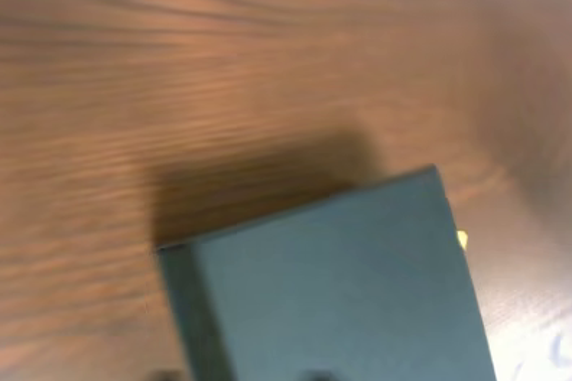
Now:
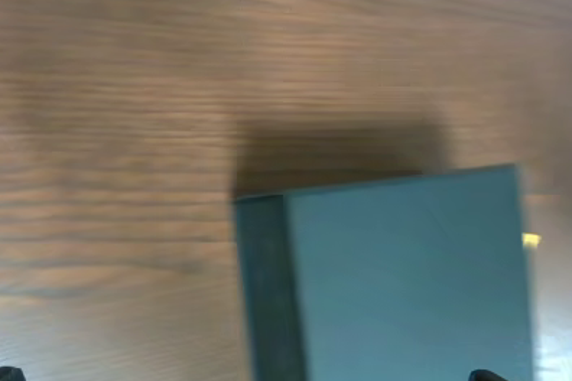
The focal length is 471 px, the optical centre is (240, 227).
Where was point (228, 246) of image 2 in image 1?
[159, 296]
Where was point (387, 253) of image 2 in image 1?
[314, 282]
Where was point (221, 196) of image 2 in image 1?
[144, 248]
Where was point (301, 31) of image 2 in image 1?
[202, 66]
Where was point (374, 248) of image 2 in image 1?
[300, 280]
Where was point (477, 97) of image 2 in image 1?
[397, 100]
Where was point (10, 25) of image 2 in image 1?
out of view
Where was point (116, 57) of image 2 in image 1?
[7, 125]
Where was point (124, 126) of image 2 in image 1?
[27, 194]
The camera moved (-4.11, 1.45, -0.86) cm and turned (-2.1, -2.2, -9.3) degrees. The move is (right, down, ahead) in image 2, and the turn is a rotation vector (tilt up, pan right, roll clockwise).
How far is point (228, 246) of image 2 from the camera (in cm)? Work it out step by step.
Match in image 1: (159, 296)
Lens distortion: small
With the camera's turn undone = (159, 296) rotated by (2.1, 2.2, 9.3) degrees = (169, 266)
Shift in x = 169 - 228 = -59 px
Pixels from centre = 169 - 240 = -71 px
Depth = (focal length * move right - pixels from centre * move ahead) / shift = (471 * (-4.11) - (-71) * (-0.86)) / (-59) = (-1935.81 - 61.06) / (-59) = -1996.87 / (-59) = 33.8 cm
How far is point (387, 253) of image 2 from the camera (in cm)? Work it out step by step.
Match in image 1: (314, 282)
Lens distortion: small
With the camera's turn undone = (314, 282) rotated by (2.1, 2.2, 9.3) degrees = (324, 278)
Shift in x = 324 - 387 = -63 px
Pixels from centre = 324 - 240 = 84 px
Depth = (focal length * move right - pixels from centre * move ahead) / shift = (471 * (-4.11) - 84 * (-0.86)) / (-63) = (-1935.81 - (-72.24)) / (-63) = -1863.57 / (-63) = 29.6 cm
